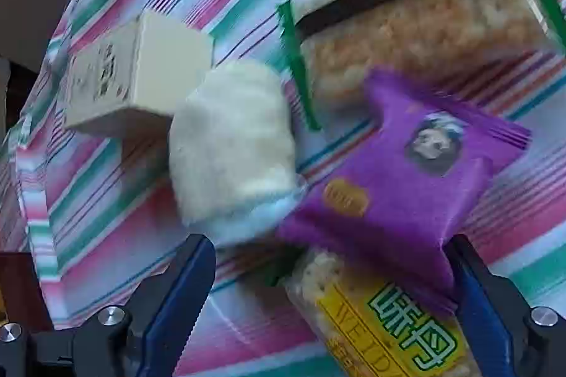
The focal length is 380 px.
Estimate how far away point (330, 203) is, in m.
0.110
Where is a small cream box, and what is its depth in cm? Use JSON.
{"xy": [137, 80], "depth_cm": 16.2}
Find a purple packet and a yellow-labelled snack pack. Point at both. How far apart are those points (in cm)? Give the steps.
Purple packet: pixel (397, 186), depth ≈ 10.4 cm
Yellow-labelled snack pack: pixel (397, 353), depth ≈ 10.6 cm
Offset across the image ≈ 5.6 cm
Depth offset = 10.6 − 10.4 = 0.2 cm
Distance = √(offset across the image² + depth offset²) = √(5.6² + 0.2²) = 5.6 cm
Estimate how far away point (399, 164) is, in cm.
10.7
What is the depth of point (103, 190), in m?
0.252
